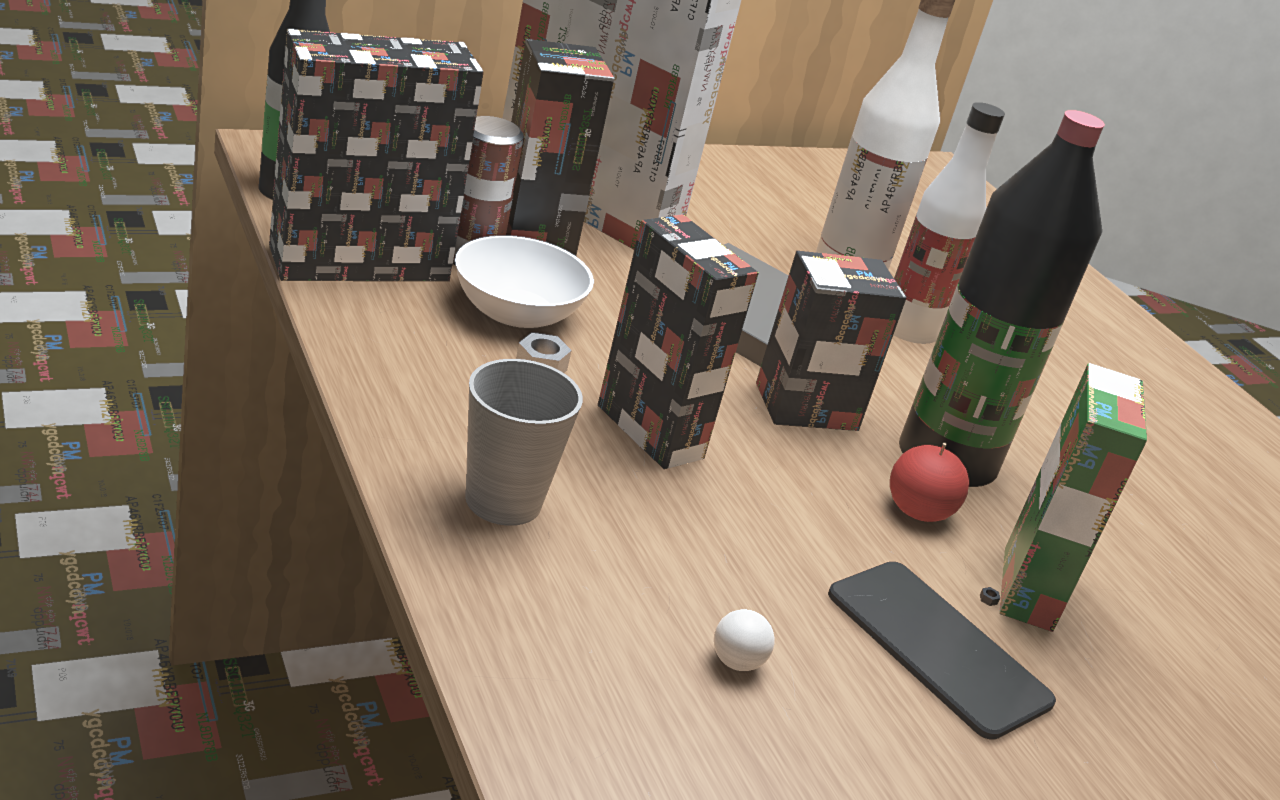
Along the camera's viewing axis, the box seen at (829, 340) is 1.17 metres out.
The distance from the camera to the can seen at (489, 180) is 1.27 metres.
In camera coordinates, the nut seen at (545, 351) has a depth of 1.22 metres.
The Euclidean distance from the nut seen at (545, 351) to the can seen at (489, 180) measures 0.17 metres.
